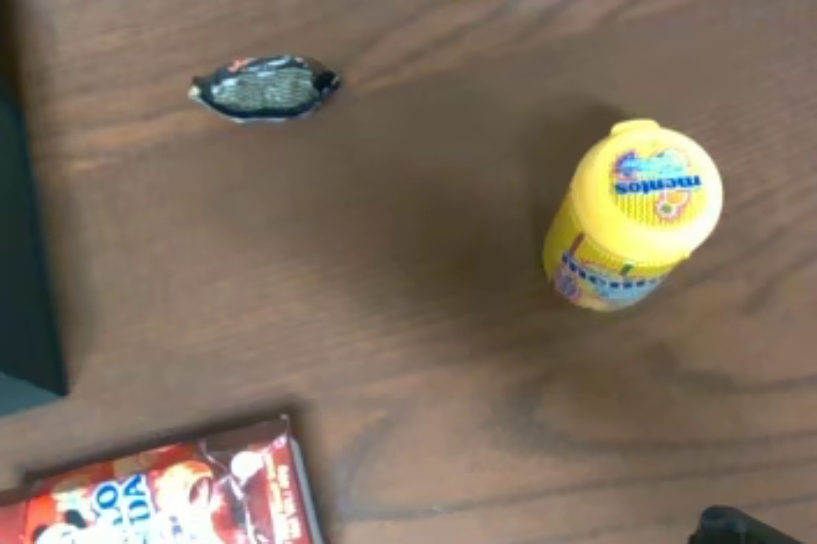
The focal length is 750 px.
required jaw opening for the yellow bottle = 0.054 meters.
